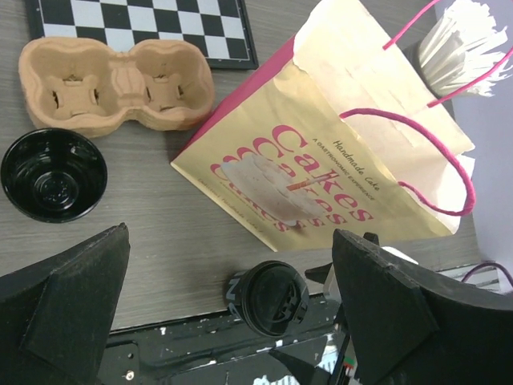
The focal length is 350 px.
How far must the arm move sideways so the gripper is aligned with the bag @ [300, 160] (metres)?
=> right 0.063 meters
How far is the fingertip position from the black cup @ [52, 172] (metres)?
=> 0.323 meters
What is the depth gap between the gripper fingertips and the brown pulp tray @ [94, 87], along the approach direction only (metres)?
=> 0.285 meters
